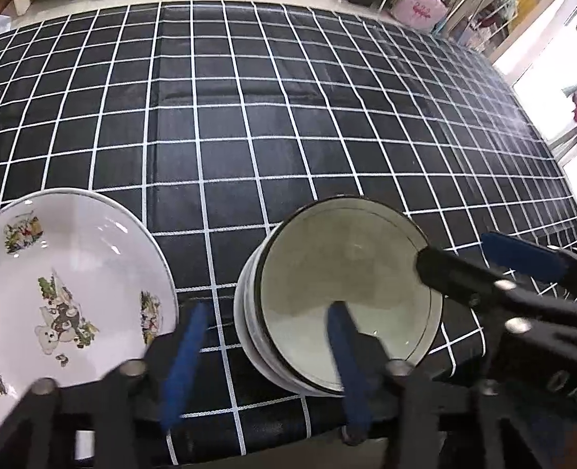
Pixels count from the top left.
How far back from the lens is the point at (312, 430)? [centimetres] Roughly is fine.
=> 20 cm.
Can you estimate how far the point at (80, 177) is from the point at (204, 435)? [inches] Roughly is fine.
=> About 9 in apart.
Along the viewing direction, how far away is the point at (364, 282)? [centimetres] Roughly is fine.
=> About 18 cm from the camera.
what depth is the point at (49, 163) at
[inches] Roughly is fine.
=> 9 in, roughly.
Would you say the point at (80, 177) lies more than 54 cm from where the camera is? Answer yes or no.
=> No.
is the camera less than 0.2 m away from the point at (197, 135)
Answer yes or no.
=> No.
